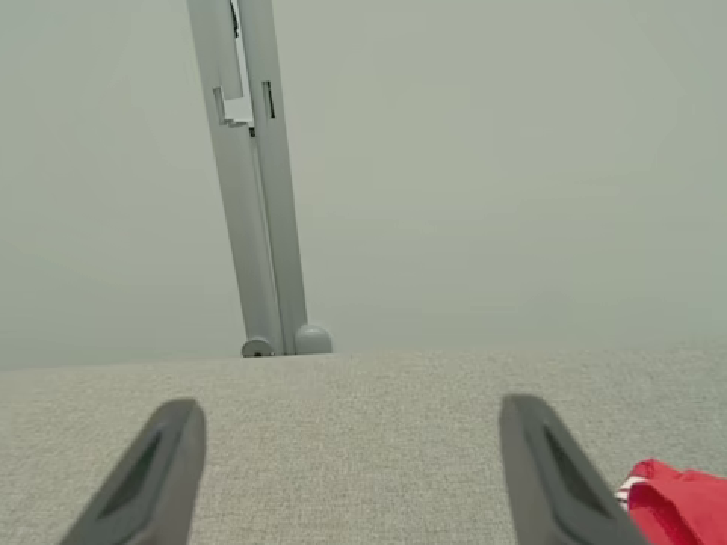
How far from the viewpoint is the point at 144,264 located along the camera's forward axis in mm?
787

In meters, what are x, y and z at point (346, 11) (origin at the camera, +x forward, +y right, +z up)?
(0.701, -0.016, 0.232)

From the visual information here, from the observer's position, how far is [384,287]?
79.9 cm

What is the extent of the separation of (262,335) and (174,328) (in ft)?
0.319

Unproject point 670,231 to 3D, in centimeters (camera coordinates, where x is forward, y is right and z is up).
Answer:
(76.1, 30.1, 3.8)

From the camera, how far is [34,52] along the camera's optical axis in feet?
2.333

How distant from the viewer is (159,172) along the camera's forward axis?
749 mm

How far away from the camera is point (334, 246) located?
78.4 centimetres

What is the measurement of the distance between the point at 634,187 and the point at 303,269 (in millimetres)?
336

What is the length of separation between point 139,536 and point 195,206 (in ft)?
2.307

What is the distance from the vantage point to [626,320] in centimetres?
79.5

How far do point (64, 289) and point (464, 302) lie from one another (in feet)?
1.418

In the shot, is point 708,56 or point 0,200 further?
point 0,200

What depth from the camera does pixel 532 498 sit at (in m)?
0.091

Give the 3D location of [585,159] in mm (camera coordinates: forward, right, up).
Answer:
(739, 210, 105)

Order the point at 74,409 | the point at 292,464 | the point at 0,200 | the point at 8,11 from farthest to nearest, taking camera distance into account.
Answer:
1. the point at 0,200
2. the point at 8,11
3. the point at 74,409
4. the point at 292,464

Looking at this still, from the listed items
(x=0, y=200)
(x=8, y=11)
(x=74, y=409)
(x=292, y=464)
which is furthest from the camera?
(x=0, y=200)

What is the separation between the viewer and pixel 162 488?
0.287 feet

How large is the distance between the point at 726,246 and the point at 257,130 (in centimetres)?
47.6

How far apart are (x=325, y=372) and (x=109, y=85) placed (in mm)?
408

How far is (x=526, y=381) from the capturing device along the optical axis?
44.7 centimetres

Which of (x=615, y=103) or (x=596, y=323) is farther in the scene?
(x=596, y=323)
